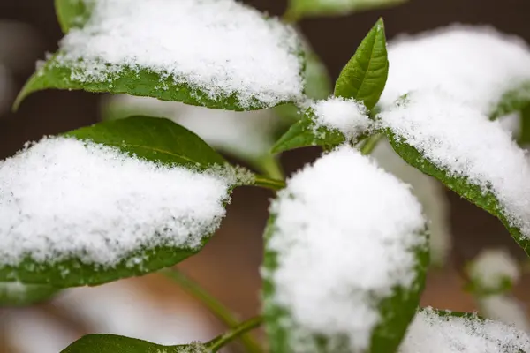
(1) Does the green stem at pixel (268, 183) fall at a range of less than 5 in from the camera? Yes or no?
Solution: no
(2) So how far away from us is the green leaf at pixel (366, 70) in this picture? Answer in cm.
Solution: about 18.6 cm
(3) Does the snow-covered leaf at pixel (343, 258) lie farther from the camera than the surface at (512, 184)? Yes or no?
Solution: no
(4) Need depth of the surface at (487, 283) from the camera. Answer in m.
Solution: about 0.269 m
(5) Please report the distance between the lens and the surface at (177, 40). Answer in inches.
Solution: about 7.7 in
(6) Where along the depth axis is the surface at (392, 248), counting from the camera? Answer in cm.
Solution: about 15.7 cm
